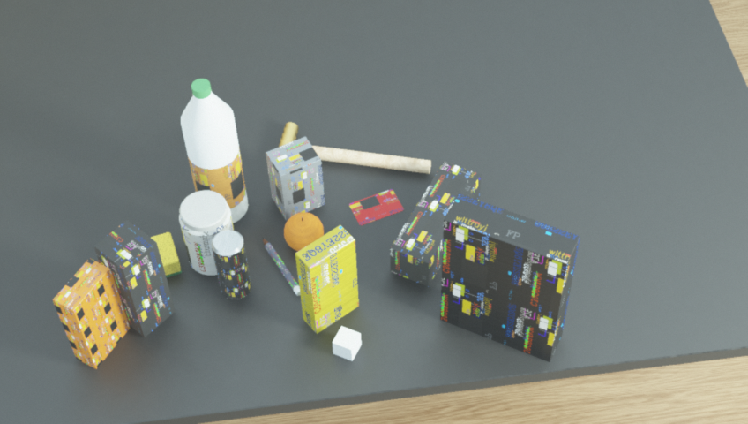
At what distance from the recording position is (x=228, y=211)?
2024mm

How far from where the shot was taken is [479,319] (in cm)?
197.4

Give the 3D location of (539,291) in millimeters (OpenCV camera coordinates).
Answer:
(251, 121, 1842)

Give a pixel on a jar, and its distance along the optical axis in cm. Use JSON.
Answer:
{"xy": [203, 227], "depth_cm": 199.1}

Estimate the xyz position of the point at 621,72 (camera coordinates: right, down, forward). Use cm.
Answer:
(48.5, -27.3, 237.7)

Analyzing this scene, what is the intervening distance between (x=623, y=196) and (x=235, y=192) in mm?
695

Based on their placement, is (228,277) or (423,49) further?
(423,49)

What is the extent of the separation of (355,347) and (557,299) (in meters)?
0.351

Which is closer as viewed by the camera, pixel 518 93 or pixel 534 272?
pixel 534 272

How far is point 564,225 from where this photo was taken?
7.046 ft

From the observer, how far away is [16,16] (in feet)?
8.254

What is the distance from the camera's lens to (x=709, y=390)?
291.6cm

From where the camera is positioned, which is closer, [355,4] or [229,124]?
[229,124]

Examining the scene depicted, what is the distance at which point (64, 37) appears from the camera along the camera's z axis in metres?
2.473

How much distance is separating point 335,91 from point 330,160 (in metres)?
0.186

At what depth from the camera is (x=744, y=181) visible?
2.201 m

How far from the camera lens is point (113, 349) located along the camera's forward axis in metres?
2.009

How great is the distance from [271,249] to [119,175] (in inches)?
13.59
